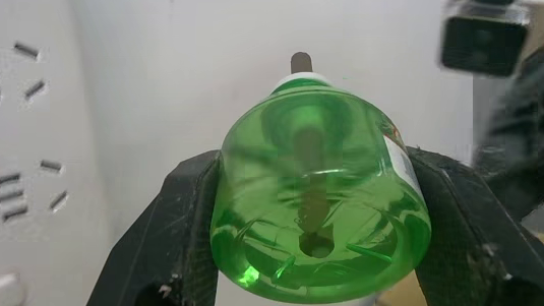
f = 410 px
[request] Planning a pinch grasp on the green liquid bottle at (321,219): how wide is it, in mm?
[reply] Around 39 mm
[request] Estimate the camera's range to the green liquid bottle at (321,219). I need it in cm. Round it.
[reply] Around 8 cm
